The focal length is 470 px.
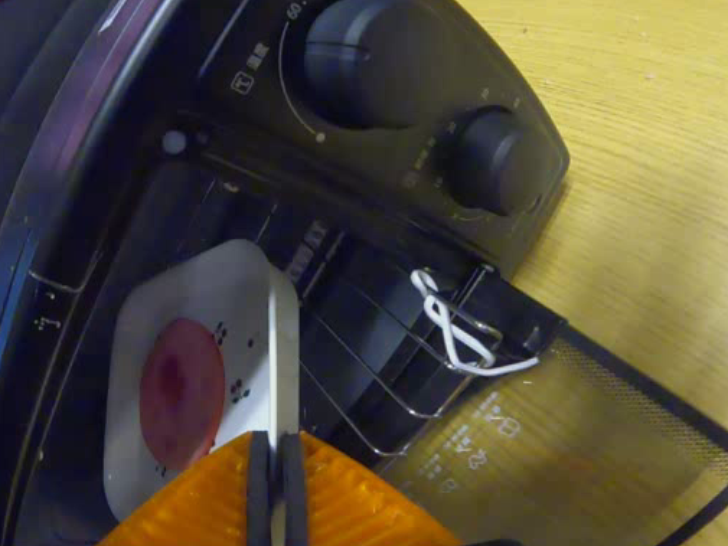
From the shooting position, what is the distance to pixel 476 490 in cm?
19.6

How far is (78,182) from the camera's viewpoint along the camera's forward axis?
0.08 meters

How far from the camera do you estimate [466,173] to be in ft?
0.45

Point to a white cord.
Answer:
(457, 340)

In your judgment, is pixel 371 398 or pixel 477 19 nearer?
pixel 371 398

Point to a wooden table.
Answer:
[717,141]

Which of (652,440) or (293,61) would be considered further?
(652,440)

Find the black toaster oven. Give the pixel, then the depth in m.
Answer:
[356,71], 0.090 m

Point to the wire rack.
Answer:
(378,363)

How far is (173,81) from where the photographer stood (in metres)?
0.08

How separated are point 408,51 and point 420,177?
47 mm

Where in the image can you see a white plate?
(198, 300)

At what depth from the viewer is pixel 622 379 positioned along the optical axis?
169 mm

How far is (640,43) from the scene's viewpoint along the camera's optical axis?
0.19 metres

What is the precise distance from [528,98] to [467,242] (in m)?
0.06

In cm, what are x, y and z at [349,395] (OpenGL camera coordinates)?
(-0.5, -6.5, -21.1)

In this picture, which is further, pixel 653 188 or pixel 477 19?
pixel 477 19

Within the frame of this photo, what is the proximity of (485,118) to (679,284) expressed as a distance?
0.390 feet

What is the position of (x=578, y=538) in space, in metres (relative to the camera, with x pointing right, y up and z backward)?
(0.100, -0.132, -0.159)

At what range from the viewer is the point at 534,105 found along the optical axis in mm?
150

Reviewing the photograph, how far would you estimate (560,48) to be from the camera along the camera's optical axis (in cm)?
22.4

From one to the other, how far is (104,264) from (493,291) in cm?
14.0
